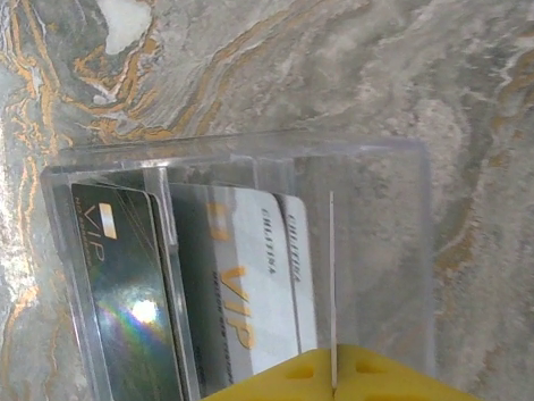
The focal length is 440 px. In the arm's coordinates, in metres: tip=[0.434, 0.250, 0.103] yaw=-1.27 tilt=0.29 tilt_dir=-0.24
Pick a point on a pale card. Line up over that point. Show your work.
Pale card: at (248, 312)
Where the gripper would land: (314, 312)
Gap right in the picture: about -0.018 m
Gap up in the picture: about -0.006 m
Picture right, in the arm's axes = (cos(yaw), sin(yaw)) = (cos(-1.27), sin(-1.27)) = (0.296, -0.955)
Picture up, in the arm's axes = (-sin(yaw), cos(yaw)) = (0.955, 0.296)
Move = gap right * picture right + gap up * picture up = -0.018 * (0.296, -0.955) + (-0.006) * (0.955, 0.296) = (-0.011, 0.015) m
Target = tip + move = (0.434, 0.250) + (-0.011, 0.015) = (0.423, 0.265) m
Length of the move = sqrt((-0.011)^2 + 0.015^2) = 0.019 m
Lined up before moving (within 0.02 m)? 0.019 < 0.02, so yes
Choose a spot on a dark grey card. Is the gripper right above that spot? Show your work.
Dark grey card: at (129, 295)
Where the gripper would land: (314, 312)
Gap right in the picture: about -0.056 m
Gap up in the picture: about -0.005 m (as if seen from straight overhead; perspective puts the point's pixel above the landing spot)
Picture right, in the arm's axes = (cos(yaw), sin(yaw)) = (cos(-1.27), sin(-1.27)) = (0.296, -0.955)
Picture up, in the arm's axes = (-sin(yaw), cos(yaw)) = (0.955, 0.296)
Move = gap right * picture right + gap up * picture up = -0.056 * (0.296, -0.955) + (-0.005) * (0.955, 0.296) = (-0.021, 0.052) m
Target = tip + move = (0.434, 0.250) + (-0.021, 0.052) = (0.413, 0.302) m
Length of the move = sqrt((-0.021)^2 + 0.052^2) = 0.056 m
Lined up (within 0.02 m)? 0.056 >= 0.02, so no
